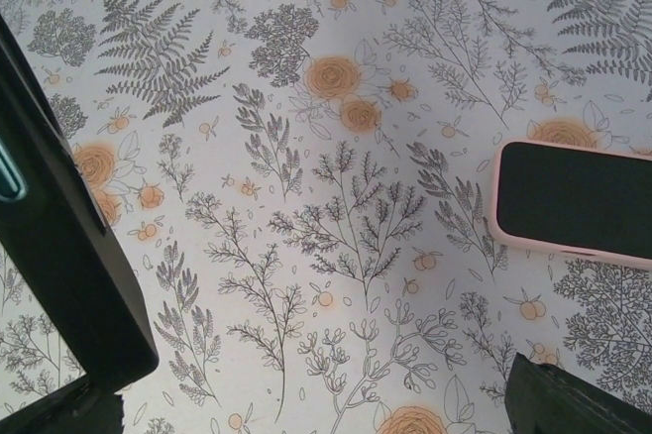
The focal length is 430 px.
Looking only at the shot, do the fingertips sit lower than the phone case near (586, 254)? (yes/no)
Yes
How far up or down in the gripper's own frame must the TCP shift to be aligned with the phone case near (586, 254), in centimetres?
4.5 down
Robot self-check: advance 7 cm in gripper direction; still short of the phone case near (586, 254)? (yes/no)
Yes
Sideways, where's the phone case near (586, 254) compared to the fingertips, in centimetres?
15.9 right
